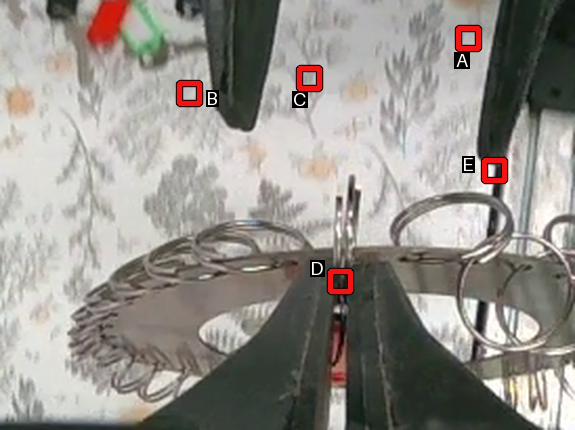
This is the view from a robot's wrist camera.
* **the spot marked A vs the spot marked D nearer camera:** The spot marked D.
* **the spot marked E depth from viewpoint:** 502 millimeters.
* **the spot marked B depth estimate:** 544 millimeters.
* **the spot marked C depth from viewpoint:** 536 millimeters.
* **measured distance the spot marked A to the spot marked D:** 433 millimeters.
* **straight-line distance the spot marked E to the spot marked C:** 135 millimeters.
